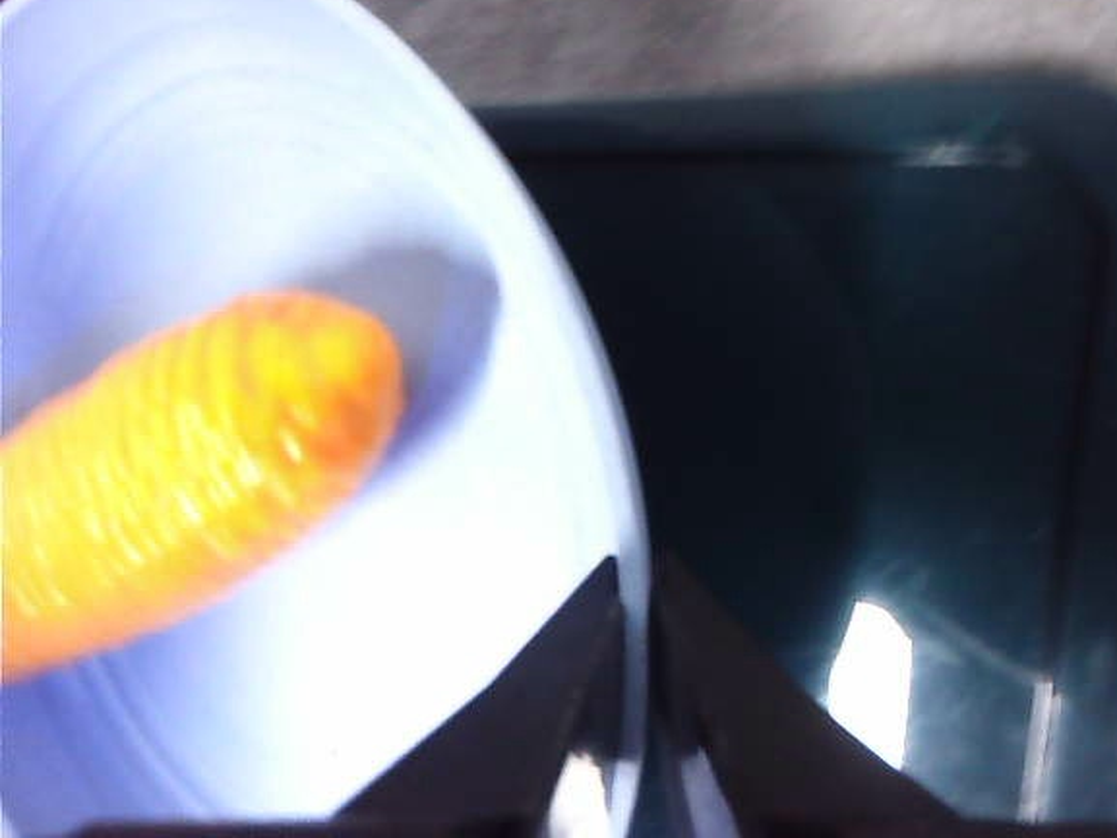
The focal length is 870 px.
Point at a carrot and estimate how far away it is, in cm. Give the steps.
Position in the image: (157, 480)
Edges: (102, 369), (243, 575)
Apparent size = √((243 - 102)² + (575 - 369)²) = 250 px
Actual size ≈ 4.2 cm
Distance from the camera = focal length × actual size / apparent size = 870 × 4.2 / 250 = 14.6 cm
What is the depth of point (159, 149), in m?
0.167
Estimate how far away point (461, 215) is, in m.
0.143
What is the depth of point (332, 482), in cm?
13.7
